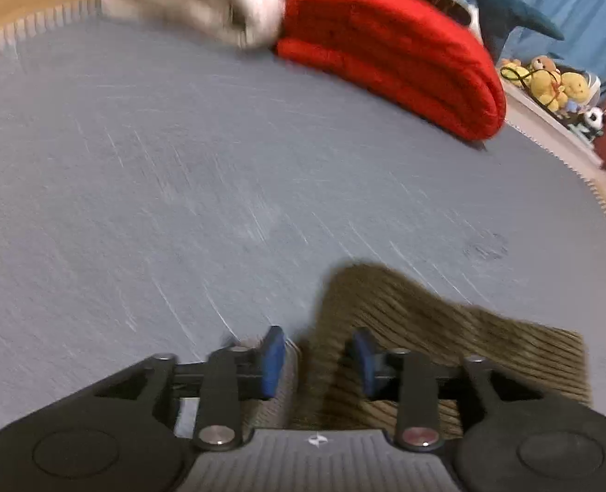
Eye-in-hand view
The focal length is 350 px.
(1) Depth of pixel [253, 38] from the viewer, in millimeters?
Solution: Its depth is about 649 mm.
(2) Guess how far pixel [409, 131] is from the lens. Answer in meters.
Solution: Roughly 0.670 m.
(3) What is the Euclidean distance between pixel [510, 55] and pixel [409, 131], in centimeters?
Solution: roughly 140.1 cm
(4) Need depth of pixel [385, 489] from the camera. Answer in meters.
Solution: Pixel [385, 489] sits about 0.045 m away.
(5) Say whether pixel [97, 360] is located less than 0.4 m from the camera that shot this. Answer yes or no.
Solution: Yes.
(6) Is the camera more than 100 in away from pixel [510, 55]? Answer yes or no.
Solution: No.
